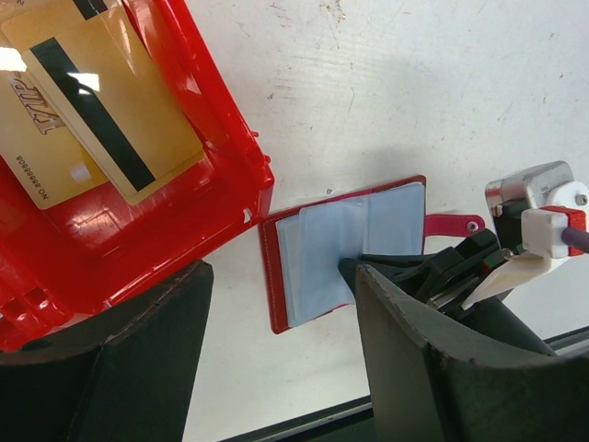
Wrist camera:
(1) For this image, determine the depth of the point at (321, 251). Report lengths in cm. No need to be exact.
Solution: The camera sees the point at (321, 251) at a depth of 32 cm.
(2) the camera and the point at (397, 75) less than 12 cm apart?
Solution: No.
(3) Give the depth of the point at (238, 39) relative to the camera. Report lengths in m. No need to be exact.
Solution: The range from the camera to the point at (238, 39) is 0.25 m.
